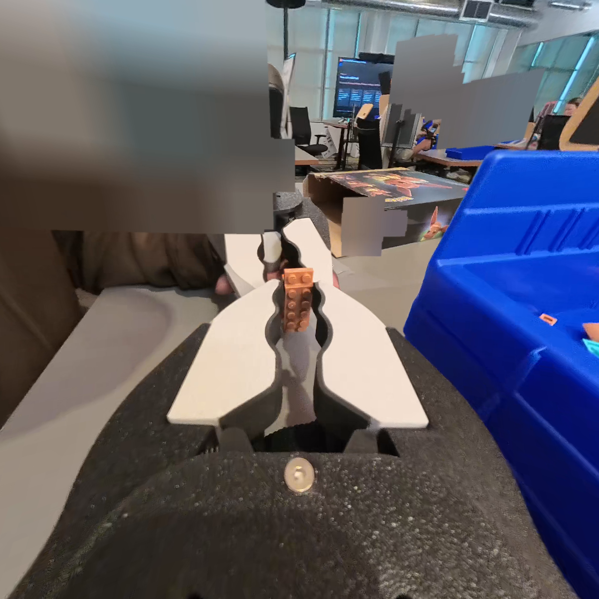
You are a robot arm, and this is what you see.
Input: distance from camera to the spot at pixel 35,287, in inches? Round it. Just the number.
Output: 9
Input: Find which of the spot at pixel 82,392 and the studded plates at 297,308 lies farther from the camera.
Output: spot at pixel 82,392
Input: Estimate the camera's range to the printed cardboard box at 405,194. (Unit: inches) Round it. Just the number.
Output: 18
Input: Tell me if the spot at pixel 289,3 is beyond 41in from the camera.
Output: Yes.
Input: is the spot at pixel 432,205 nearer to camera compared to the spot at pixel 475,259
Output: No.
Input: Checking: how far is the spot at pixel 34,350 from my camera right now, in inches? Round it. Just the number.
Output: 9
